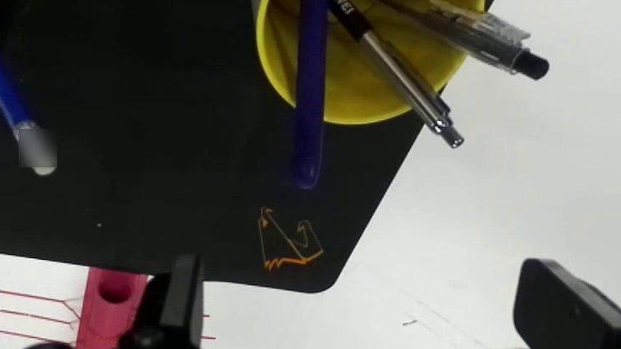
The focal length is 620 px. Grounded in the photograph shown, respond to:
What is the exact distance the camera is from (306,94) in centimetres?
22.6

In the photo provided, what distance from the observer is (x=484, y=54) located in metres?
0.22

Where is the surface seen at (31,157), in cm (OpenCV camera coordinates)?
(-8.6, -0.5, 18.1)

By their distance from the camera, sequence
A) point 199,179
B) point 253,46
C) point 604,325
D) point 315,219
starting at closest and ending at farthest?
point 604,325, point 253,46, point 199,179, point 315,219

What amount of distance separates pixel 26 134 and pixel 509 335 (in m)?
0.47

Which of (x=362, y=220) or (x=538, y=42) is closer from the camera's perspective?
(x=538, y=42)

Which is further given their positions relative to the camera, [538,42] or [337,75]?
[538,42]

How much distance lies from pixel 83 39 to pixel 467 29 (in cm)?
20.2

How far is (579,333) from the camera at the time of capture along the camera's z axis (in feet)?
0.46

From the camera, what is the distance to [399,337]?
0.53 metres

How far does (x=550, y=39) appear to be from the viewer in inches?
14.19

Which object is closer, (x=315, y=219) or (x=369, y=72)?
(x=369, y=72)

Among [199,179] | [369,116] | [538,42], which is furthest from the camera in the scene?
[199,179]

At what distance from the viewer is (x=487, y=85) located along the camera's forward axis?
1.230 ft

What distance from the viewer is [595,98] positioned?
390mm

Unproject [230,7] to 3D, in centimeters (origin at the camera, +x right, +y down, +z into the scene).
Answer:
(-4.2, -8.7, 32.2)

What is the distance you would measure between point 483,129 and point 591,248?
0.523 feet

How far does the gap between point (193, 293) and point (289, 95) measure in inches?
5.14

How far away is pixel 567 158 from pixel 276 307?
0.24 meters

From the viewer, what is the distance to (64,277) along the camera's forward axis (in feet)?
1.46

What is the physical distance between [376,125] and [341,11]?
0.14 m

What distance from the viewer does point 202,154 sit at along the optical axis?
379 mm

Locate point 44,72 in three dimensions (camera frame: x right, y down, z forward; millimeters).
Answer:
(-149, -57, 331)
